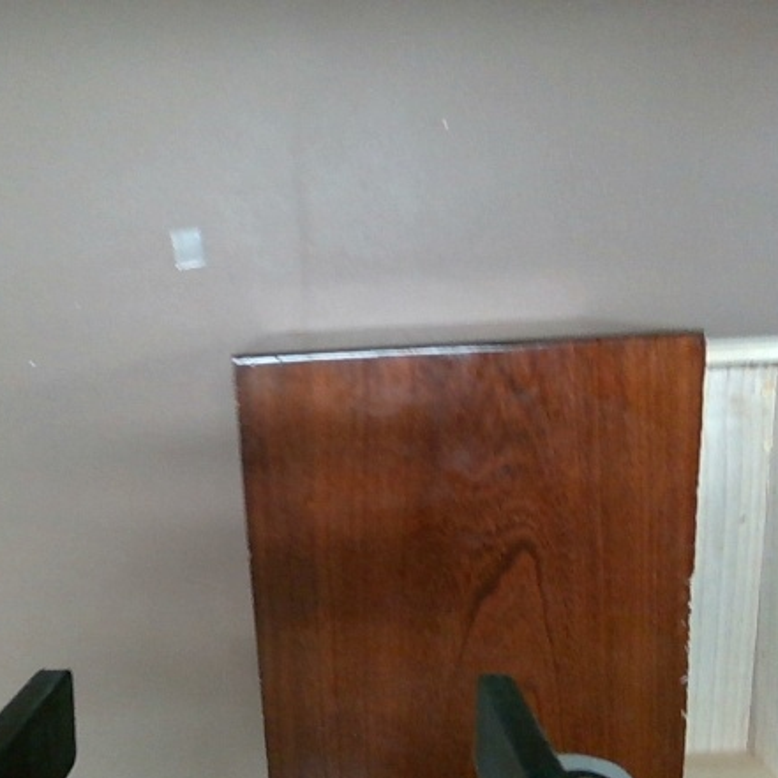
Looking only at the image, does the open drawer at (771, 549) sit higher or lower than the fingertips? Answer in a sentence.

In the image, the open drawer at (771, 549) appears higher than the fingertips.

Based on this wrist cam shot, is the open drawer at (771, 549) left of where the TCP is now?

no

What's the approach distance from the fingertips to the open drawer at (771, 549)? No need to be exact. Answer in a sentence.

In the gripper's forward direction, the gap from the tips to the open drawer at (771, 549) measures 31 cm.

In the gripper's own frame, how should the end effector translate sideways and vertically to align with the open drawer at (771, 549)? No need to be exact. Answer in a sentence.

The alignment correction needed for the open drawer at (771, 549) in gripper coordinates is 32 cm right and 5 cm down.

